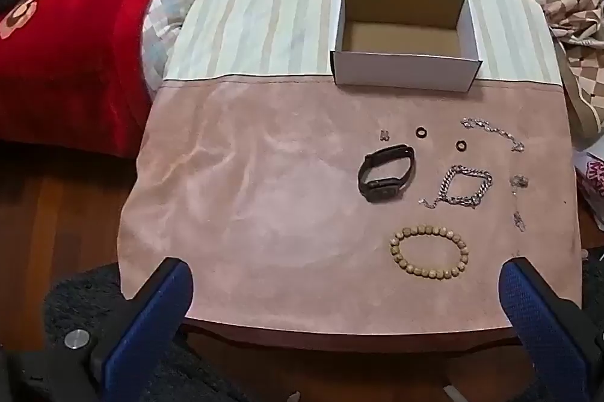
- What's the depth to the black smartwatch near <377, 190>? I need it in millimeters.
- About 409 mm.
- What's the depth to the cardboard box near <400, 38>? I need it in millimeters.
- About 511 mm.
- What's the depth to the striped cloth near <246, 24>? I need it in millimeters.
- About 532 mm.
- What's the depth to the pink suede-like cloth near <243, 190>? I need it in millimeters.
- About 427 mm.
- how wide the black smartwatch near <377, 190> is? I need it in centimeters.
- About 6.9 cm.
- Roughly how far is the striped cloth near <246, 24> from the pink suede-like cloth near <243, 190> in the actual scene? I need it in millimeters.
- About 266 mm.
